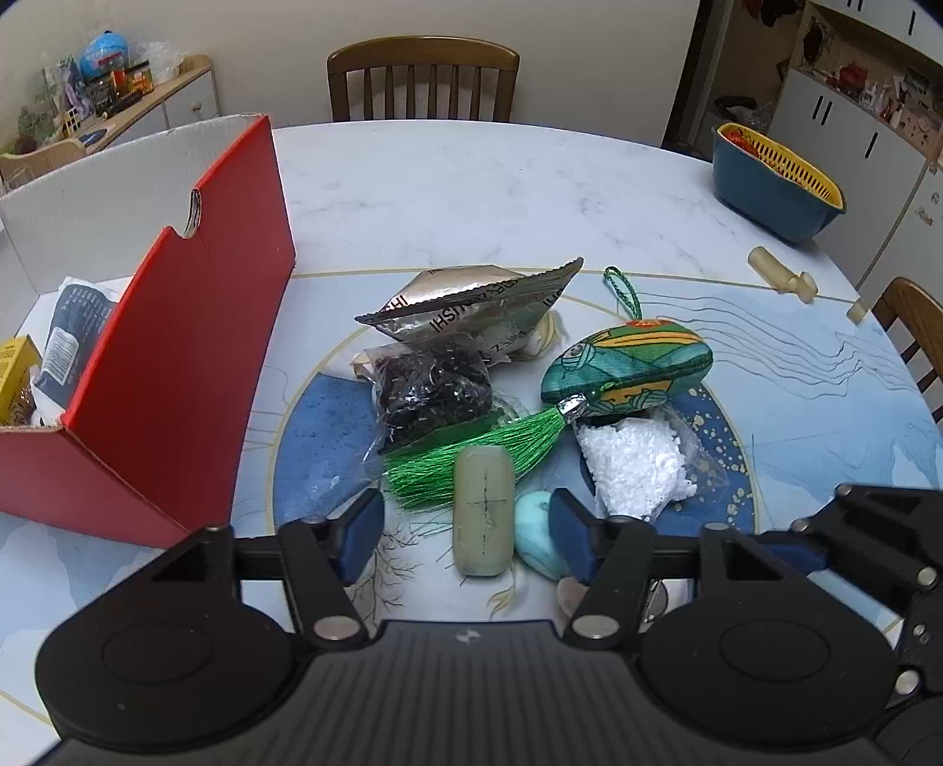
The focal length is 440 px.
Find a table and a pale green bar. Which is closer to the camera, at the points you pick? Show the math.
Table: at (448, 183), depth ≈ 35.7 cm
Pale green bar: at (484, 510), depth ≈ 15.8 cm
Comparison: 15.8 < 35.7
Closer: pale green bar
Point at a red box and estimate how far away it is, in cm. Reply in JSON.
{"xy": [171, 377], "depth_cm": 13.2}
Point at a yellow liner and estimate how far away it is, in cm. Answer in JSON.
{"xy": [786, 165], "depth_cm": 40.3}
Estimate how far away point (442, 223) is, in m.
0.318
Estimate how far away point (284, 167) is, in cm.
37.1
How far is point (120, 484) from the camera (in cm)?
9.9
